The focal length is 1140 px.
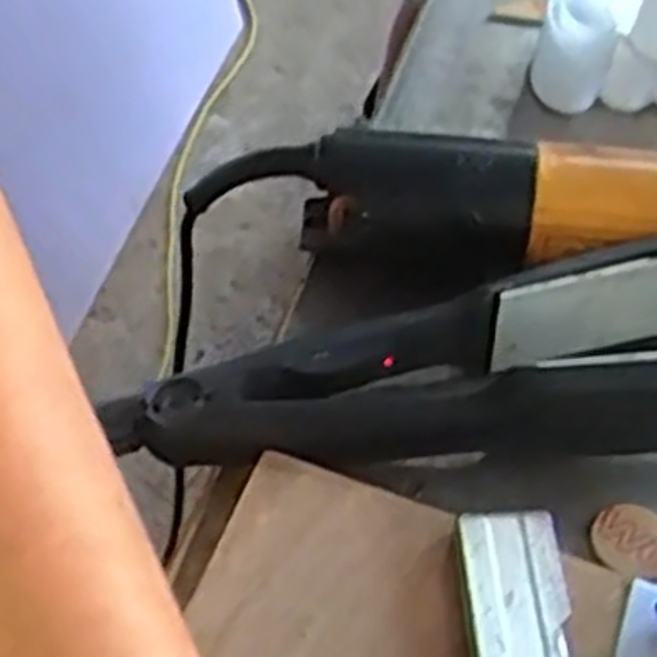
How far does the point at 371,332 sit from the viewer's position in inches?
17.52

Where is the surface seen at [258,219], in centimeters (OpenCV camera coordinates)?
(-9.6, -14.8, 159.4)

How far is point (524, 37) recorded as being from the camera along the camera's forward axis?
2.133ft

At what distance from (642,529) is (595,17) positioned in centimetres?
29.7

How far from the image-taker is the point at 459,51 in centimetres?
64.6

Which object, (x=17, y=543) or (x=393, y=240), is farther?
(x=393, y=240)

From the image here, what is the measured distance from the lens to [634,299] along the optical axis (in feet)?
1.538

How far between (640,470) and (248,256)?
116.0cm

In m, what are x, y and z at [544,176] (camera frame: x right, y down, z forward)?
(0.093, -0.065, 0.492)

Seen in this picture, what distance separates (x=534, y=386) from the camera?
0.431 metres

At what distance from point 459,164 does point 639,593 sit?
0.637ft

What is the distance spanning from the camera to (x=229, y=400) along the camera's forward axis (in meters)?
0.439

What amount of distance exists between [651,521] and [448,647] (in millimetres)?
109

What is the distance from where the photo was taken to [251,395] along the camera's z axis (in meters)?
0.443

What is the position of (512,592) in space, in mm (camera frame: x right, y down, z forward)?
(64, 91, 386)

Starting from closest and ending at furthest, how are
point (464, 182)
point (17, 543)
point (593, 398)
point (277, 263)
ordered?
point (17, 543) → point (593, 398) → point (464, 182) → point (277, 263)

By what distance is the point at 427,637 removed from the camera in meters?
0.385

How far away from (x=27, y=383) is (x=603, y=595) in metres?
0.245

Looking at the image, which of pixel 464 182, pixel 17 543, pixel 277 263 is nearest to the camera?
pixel 17 543

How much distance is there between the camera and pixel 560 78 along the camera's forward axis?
615 millimetres

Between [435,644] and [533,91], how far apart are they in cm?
34.8

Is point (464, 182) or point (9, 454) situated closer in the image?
point (9, 454)
